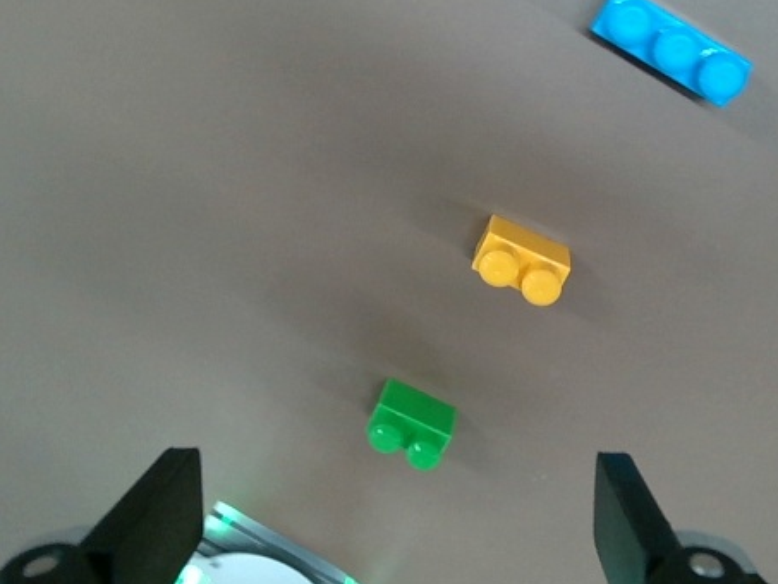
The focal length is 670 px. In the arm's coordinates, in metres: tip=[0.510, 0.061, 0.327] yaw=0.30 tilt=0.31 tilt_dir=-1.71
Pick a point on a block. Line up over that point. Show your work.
Block: pixel (634, 24)
Where the gripper would land: (489, 133)
Gap right in the image ≈ 0.088 m
Gap up in the image ≈ 0.078 m
Image right, in the arm's axes = (cos(yaw), sin(yaw)) = (cos(0.30), sin(0.30)) = (0.955, 0.296)
Image up, in the arm's axes = (-sin(yaw), cos(yaw)) = (-0.296, 0.955)
Move = gap right × image right + gap up × image up = 0.088 × (0.955, 0.296) + 0.078 × (-0.296, 0.955) = (0.061, 0.101) m
Goal = tip + move = (0.510, 0.061) + (0.061, 0.101) = (0.571, 0.162) m
Distance to move = √(0.061² + 0.101²) = 0.118 m
Lined up already (within 0.02 m)? 0.118 ≥ 0.02, so no
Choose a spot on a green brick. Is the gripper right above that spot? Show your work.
Green brick: pixel (413, 421)
Where the gripper would land: (489, 133)
Gap right in the image ≈ -0.056 m
Gap up in the image ≈ -0.221 m
Image right, in the arm's axes = (cos(yaw), sin(yaw)) = (cos(0.30), sin(0.30)) = (0.955, 0.296)
Image up, in the arm's axes = (-sin(yaw), cos(yaw)) = (-0.296, 0.955)
Move = gap right × image right + gap up × image up = -0.056 × (0.955, 0.296) + (-0.221) × (-0.296, 0.955) = (0.012, -0.228) m
Goal = tip + move = (0.510, 0.061) + (0.012, -0.228) = (0.522, -0.167) m
Distance to move = √(0.012² + (-0.228)²) = 0.228 m
Lined up (within 0.02 m)? 0.228 ≥ 0.02, so no
